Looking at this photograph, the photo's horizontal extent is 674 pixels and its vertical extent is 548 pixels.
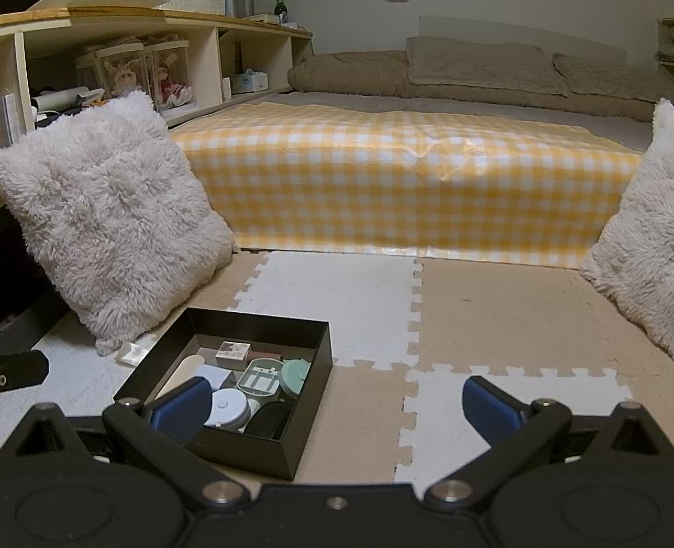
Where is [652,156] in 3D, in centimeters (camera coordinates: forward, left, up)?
(46.0, -51.3, 19.5)

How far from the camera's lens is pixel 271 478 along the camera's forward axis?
1.119 ft

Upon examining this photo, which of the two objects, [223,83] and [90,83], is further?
[223,83]

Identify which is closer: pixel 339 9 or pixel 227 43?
pixel 227 43

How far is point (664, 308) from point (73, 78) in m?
1.257

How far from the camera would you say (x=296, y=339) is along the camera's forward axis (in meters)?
0.471

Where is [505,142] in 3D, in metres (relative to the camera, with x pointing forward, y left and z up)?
(0.582, -0.279, 0.220)

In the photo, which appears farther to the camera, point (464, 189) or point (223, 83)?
point (223, 83)

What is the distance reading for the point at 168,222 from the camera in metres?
0.578

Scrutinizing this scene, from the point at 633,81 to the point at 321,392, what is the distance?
6.539ft

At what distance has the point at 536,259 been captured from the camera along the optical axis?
0.659 metres

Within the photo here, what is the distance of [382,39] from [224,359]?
1.857m

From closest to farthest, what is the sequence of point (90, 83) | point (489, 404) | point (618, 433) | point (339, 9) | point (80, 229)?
point (618, 433) → point (489, 404) → point (80, 229) → point (90, 83) → point (339, 9)

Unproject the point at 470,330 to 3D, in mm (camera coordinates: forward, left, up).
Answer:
(518, -186, -79)

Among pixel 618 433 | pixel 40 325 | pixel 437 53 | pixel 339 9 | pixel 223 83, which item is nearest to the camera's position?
pixel 618 433

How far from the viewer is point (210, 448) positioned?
0.339 metres

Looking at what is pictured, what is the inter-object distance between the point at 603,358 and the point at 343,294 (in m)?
0.409

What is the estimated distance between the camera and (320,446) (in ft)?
1.224

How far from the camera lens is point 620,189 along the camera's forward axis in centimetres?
53.6

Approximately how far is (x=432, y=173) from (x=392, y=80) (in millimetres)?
1131

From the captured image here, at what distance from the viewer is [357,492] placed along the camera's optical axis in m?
0.056

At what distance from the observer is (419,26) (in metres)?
1.662

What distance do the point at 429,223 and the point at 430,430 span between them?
0.391 meters
